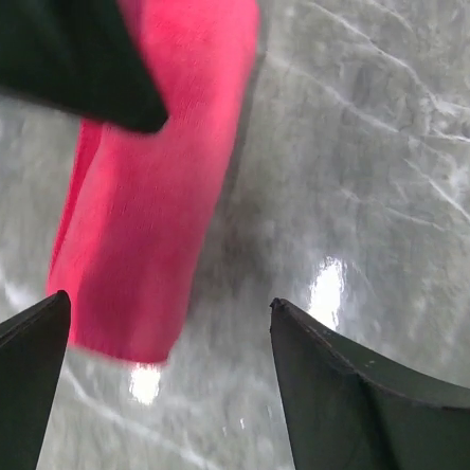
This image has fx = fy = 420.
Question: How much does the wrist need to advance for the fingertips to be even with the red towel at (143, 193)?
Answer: Roughly 4 cm.

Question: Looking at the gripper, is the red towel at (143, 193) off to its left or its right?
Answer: Left.

